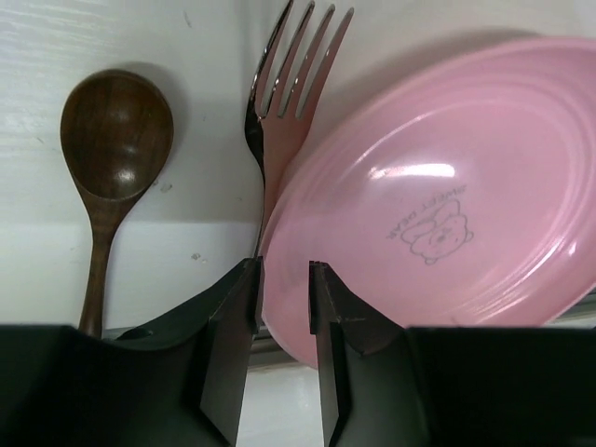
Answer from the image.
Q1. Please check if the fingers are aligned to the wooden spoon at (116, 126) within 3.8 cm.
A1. no

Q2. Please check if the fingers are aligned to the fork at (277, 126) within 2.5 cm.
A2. no

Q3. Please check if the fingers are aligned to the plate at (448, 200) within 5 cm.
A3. no

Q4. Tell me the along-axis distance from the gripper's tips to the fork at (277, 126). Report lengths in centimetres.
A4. About 3.5 cm, forward only.

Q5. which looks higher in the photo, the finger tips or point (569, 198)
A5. In the photo, point (569, 198) appears higher than the finger tips.

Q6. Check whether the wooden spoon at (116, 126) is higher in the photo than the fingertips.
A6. Yes.

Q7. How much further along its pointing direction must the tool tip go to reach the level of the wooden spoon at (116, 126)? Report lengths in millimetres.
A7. Estimated 10 mm.

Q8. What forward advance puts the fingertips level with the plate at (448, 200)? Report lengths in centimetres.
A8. Roughly 4.6 cm ahead of the tips.

